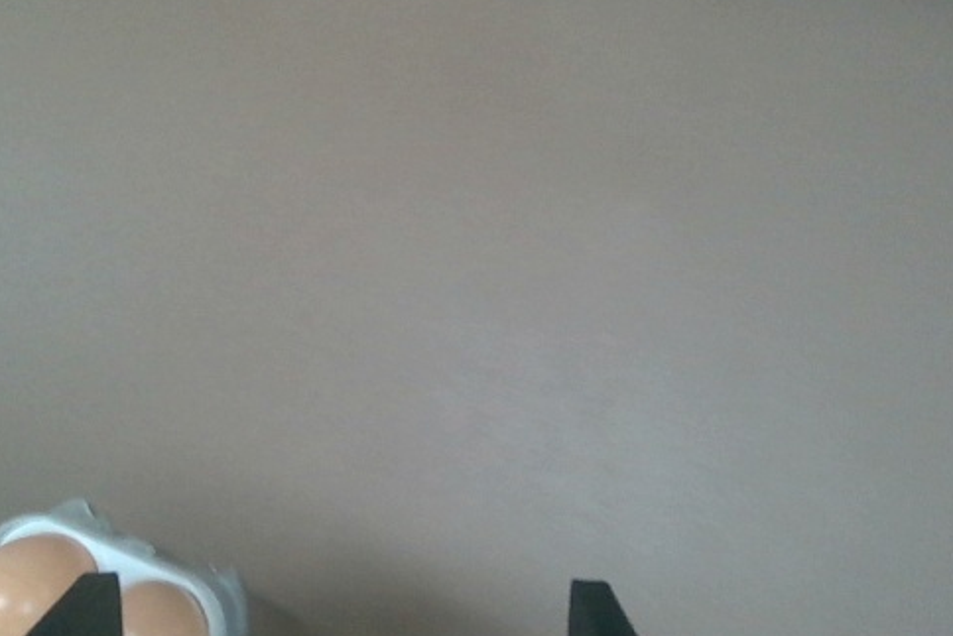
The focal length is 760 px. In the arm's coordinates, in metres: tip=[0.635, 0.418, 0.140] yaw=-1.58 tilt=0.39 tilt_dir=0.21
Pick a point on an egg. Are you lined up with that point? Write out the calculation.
Egg: pixel (14, 583)
Spot straight below the gripper: (408, 565)
Offset right in the picture ≈ -0.130 m
Offset up in the picture ≈ -0.002 m
Picture right, in the arm's axes = (cos(yaw), sin(yaw)) = (cos(-1.58), sin(-1.58)) = (-0.009, -1.000)
Picture up, in the arm's axes = (-sin(yaw), cos(yaw)) = (1.000, -0.009)
Move = offset right × picture right + offset up × picture up = -0.130 × (-0.009, -1.000) + (-0.002) × (1.000, -0.009) = (-0.001, 0.130) m
Target = tip + move = (0.635, 0.418) + (-0.001, 0.130) = (0.634, 0.548) m
Distance to move = √((-0.001)² + 0.130²) = 0.130 m
Lined up (within 0.02 m)? 0.130 ≥ 0.02, so no
